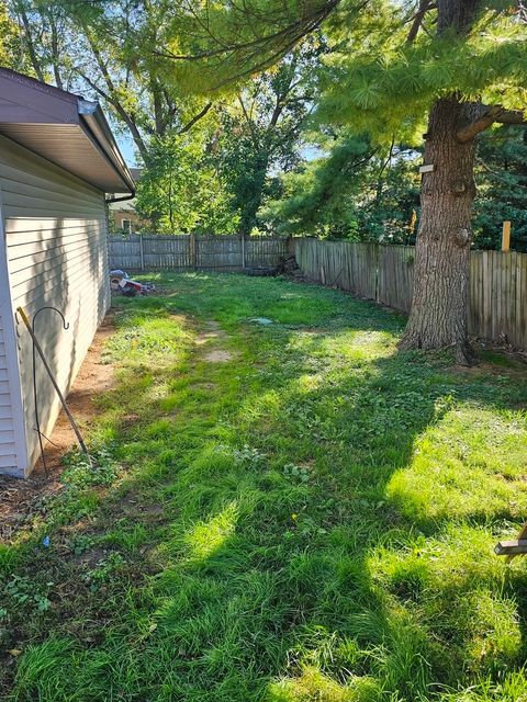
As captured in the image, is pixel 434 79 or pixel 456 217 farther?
pixel 456 217

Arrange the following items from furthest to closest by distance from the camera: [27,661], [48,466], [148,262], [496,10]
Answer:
1. [148,262]
2. [496,10]
3. [48,466]
4. [27,661]

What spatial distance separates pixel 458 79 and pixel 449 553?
10.9ft

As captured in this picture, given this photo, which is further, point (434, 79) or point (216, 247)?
point (216, 247)

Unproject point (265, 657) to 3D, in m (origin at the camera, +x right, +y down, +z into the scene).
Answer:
(0.01, 1.17, 1.89)

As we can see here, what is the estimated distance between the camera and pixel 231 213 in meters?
19.2

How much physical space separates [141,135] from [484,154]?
1607cm

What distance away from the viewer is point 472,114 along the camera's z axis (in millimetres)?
5492

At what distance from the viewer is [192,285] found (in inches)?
538

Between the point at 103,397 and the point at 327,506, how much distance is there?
9.20 feet

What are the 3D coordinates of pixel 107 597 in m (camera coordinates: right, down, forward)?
(-0.70, 1.11, 2.22)

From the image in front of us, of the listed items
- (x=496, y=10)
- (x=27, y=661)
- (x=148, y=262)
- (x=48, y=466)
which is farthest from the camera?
(x=148, y=262)

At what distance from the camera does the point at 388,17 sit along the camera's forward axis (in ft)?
21.7

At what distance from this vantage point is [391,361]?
5773mm

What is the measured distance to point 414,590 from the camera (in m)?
2.21

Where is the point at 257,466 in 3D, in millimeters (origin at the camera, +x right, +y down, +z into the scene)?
(-41, 794, 3396)

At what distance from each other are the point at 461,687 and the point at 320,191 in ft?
38.8

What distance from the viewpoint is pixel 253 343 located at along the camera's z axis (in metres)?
6.84

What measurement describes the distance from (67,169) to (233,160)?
14.4 meters

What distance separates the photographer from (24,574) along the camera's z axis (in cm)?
238

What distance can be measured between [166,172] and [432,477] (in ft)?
55.0

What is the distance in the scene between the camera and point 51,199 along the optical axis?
449 centimetres

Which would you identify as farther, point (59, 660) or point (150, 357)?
point (150, 357)
